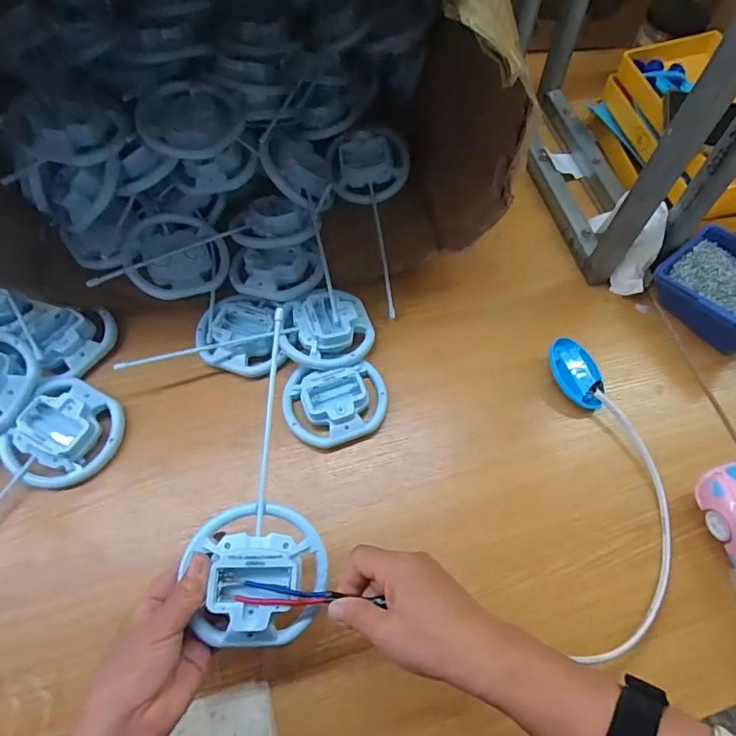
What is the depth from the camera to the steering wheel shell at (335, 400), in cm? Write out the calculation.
Opposite edges: (282, 405), (388, 405)
Physical span across the line of sight ≈ 10.8 cm
Apparent span = 388 − 282 = 106 px
Focal length ≈ 500 px
Distance from the camera = focal length × physical span / apparent span = 500 × 10.8 / 106 = 50.9 cm
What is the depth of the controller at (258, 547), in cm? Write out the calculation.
Opposite edges: (281, 309), (213, 647)
Physical span across the line of sight ≈ 26.4 cm
Apparent span = √((281 − 213)² + (647 − 309)²) = 345 px
Distance from the camera = focal length × physical span / apparent span = 500 × 26.4 / 345 = 38.3 cm
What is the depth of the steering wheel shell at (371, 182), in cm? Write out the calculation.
Opposite edges: (357, 128), (393, 319)
Physical span across the line of sight ≈ 23.1 cm
Apparent span = √((393 − 357)² + (319 − 128)²) = 194 px
Distance from the camera = focal length × physical span / apparent span = 500 × 23.1 / 194 = 59.5 cm
